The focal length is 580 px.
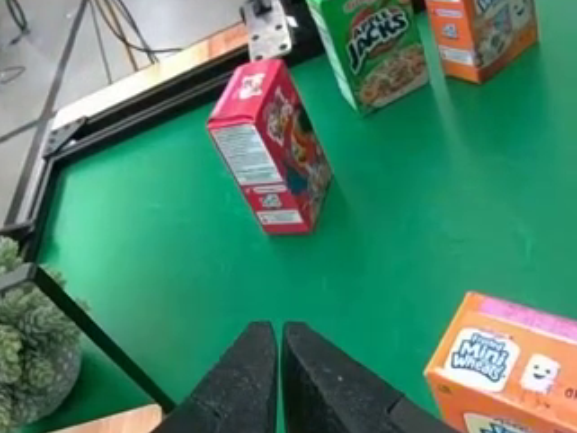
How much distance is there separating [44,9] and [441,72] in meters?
4.604

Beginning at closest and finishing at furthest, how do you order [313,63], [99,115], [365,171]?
1. [365,171]
2. [313,63]
3. [99,115]

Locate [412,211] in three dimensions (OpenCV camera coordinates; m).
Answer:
(0.092, -0.004, 0.453)

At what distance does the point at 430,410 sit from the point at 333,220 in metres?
0.179

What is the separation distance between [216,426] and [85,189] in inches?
25.24

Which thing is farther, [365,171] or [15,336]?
[365,171]

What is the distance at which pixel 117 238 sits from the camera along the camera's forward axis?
571 millimetres

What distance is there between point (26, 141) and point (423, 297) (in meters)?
2.944

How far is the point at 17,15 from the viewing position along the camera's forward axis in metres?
4.419

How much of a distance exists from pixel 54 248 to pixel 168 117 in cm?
20.9

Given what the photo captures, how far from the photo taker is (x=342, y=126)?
558 millimetres

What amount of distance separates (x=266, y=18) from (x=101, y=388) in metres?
0.488

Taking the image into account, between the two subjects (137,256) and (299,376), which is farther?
(137,256)

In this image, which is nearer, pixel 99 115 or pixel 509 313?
pixel 509 313

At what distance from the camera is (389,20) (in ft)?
1.666

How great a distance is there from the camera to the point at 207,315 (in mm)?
455

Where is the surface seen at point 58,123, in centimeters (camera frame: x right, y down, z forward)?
(-32.6, -13.2, 79.9)

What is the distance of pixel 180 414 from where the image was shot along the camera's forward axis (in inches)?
2.64

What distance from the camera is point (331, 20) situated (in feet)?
1.599

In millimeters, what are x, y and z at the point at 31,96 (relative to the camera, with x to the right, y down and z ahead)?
(-1513, -710, 3310)

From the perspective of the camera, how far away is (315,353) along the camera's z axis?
0.295 feet

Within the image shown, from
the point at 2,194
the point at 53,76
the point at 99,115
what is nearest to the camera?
the point at 99,115

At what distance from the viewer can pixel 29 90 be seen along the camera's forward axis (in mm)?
3370
